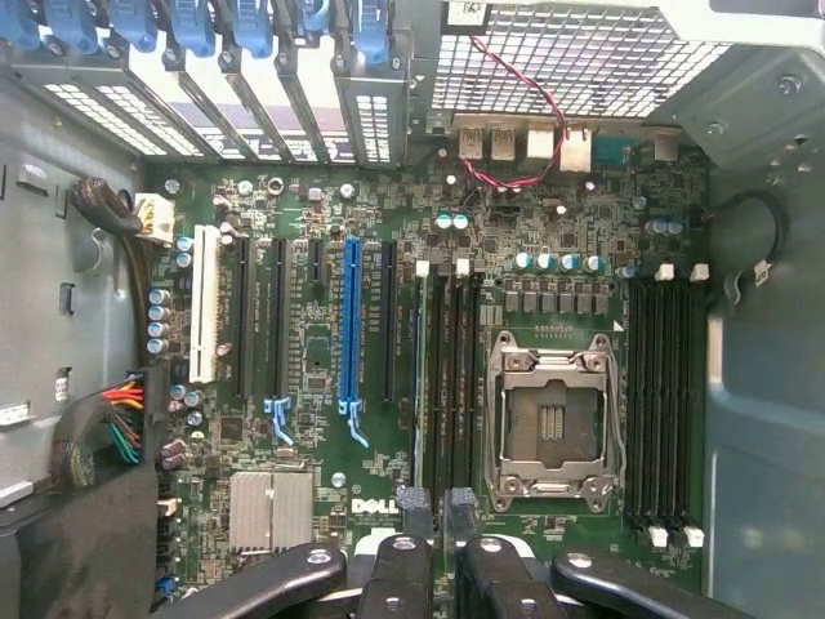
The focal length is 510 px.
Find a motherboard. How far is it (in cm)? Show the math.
Pixel: (374, 334)
Opposite edges: (172, 373), (702, 368)
Size in the image = √((702 - 172)² + (373 - 368)²) = 530 px
True size ≈ 30.8 cm
Depth = focal length × true size / size in the image = 510 × 30.8 / 530 = 29.6 cm
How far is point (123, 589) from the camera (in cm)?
23.4
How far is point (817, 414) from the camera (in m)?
0.223
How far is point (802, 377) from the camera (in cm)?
23.2
